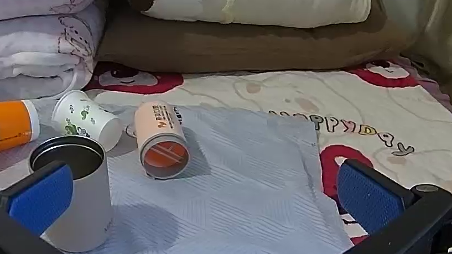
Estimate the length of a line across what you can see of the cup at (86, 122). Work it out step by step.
Actual span ≈ 9.8 cm
Opposite edges: (58, 101), (116, 144)
Apparent span = √((116 - 58)² + (144 - 101)²) = 72 px
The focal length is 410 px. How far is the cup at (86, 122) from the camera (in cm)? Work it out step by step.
Distance from the camera = focal length × actual span / apparent span = 410 × 9.8 / 72 = 55.8 cm
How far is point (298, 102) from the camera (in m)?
0.730
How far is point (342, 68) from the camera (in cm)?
84.3
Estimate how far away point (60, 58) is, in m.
0.639
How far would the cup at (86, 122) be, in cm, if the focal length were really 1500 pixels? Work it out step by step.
Distance from the camera = focal length × actual span / apparent span = 1500 × 9.8 / 72 = 204.2 cm
